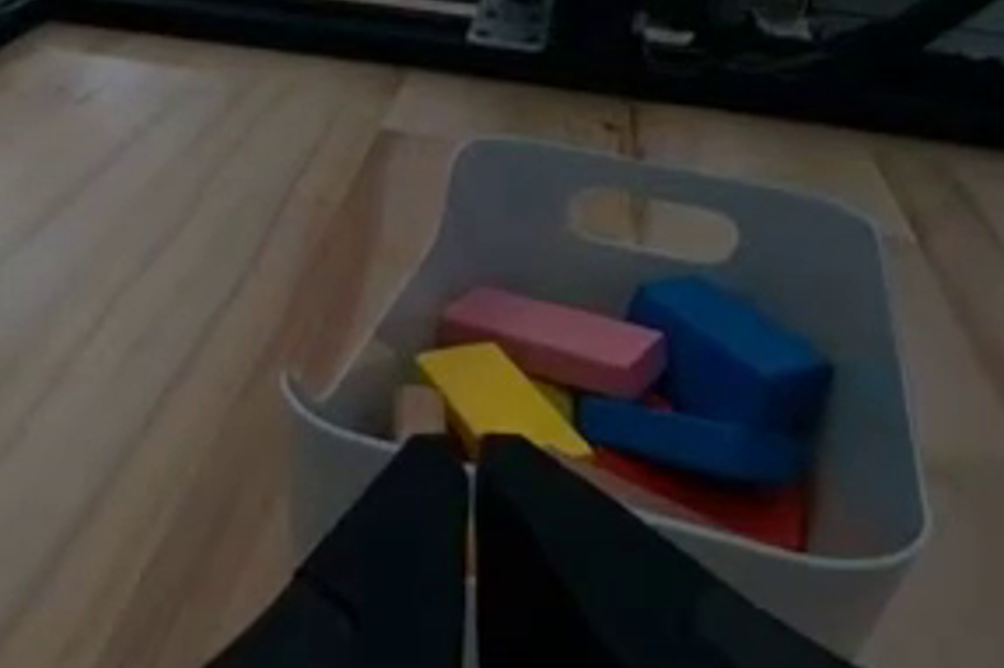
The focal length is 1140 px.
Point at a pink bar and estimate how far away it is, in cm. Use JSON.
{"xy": [585, 351], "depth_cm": 35.3}
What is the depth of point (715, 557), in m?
0.213
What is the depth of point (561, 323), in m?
0.367
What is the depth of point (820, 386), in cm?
34.1
